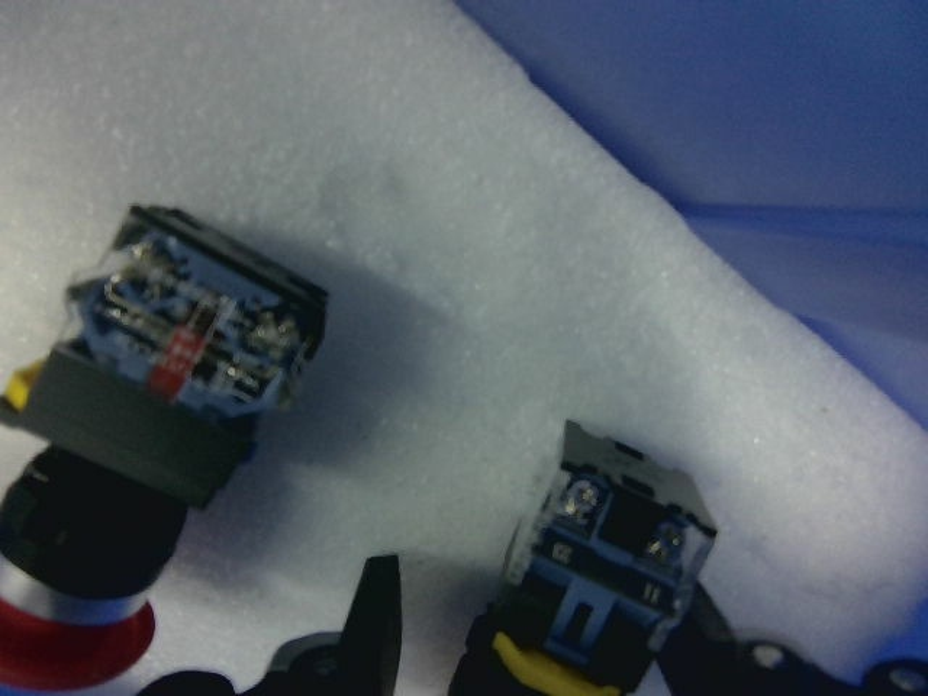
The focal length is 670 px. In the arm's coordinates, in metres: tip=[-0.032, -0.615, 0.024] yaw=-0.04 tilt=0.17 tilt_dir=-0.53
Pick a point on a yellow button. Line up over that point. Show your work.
Yellow button: at (603, 580)
Where the gripper would land: (520, 591)
Offset right in the image ≈ 0.008 m
Offset up in the image ≈ 0.021 m
Image right, in the arm's axes = (cos(yaw), sin(yaw)) = (cos(-0.04), sin(-0.04)) = (0.999, -0.040)
Image up, in the arm's axes = (-sin(yaw), cos(yaw)) = (0.040, 0.999)
Move = offset right × image right + offset up × image up = 0.008 × (0.999, -0.040) + 0.021 × (0.040, 0.999) = (0.009, 0.021) m
Target = tip + move = (-0.032, -0.615) + (0.009, 0.021) = (-0.023, -0.594) m
Distance to move = √(0.009² + 0.021²) = 0.023 m
Lined up before the move (within 0.02 m)? 0.023 ≥ 0.02, so no
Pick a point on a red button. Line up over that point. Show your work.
Red button: at (73, 647)
Where the gripper would land: (520, 591)
Offset right in the image ≈ -0.085 m
Offset up in the image ≈ 0.017 m, ignoring height (the point only appears below the landing spot because of the viewpoint)
Image right, in the arm's axes = (cos(yaw), sin(yaw)) = (cos(-0.04), sin(-0.04)) = (0.999, -0.040)
Image up, in the arm's axes = (-sin(yaw), cos(yaw)) = (0.040, 0.999)
Move = offset right × image right + offset up × image up = -0.085 × (0.999, -0.040) + 0.017 × (0.040, 0.999) = (-0.084, 0.020) m
Target = tip + move = (-0.032, -0.615) + (-0.084, 0.020) = (-0.116, -0.595) m
Distance to move = √((-0.084)² + 0.020²) = 0.086 m
Lined up before the move (within 0.02 m)? 0.086 ≥ 0.02, so no
